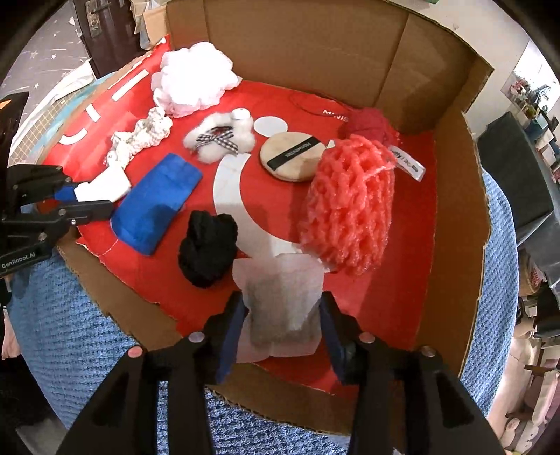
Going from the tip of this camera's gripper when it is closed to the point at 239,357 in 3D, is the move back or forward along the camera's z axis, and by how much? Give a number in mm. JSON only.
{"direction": "back", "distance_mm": 24}

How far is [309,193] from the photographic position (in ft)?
0.414

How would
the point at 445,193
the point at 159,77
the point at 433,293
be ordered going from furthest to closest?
the point at 159,77 → the point at 445,193 → the point at 433,293

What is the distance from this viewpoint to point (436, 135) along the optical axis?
0.150m

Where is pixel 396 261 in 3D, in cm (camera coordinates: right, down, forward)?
(7.9, 1.3, 13.0)

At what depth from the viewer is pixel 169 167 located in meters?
0.136

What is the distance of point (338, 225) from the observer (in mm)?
100

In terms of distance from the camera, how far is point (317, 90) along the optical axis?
0.190m

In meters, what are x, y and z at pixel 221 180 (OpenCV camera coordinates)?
(-0.045, -0.047, 0.152)

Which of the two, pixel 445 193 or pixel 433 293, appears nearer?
pixel 433 293

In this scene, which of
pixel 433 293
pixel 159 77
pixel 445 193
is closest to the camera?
pixel 433 293

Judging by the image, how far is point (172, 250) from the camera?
0.436 feet

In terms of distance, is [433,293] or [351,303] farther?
[351,303]

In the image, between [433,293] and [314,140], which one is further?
[314,140]

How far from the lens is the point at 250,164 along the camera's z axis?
0.524ft

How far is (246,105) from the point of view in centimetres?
18.7

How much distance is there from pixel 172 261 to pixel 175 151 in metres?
0.103

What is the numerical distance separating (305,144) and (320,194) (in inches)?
2.81

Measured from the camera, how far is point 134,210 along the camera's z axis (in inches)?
4.94

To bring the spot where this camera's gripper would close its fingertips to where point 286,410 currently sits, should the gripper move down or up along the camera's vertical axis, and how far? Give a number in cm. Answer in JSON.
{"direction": "down", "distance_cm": 4.0}

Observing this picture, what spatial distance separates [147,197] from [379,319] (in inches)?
6.90

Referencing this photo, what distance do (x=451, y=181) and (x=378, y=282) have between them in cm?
9.1

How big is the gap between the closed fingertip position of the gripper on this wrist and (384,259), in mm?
75

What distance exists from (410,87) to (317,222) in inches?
6.80

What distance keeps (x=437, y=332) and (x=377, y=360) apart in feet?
0.148

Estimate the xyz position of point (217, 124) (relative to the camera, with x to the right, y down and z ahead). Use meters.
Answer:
(-0.055, -0.102, 0.159)

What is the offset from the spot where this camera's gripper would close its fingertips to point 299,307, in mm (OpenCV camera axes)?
(9, -3, -21)
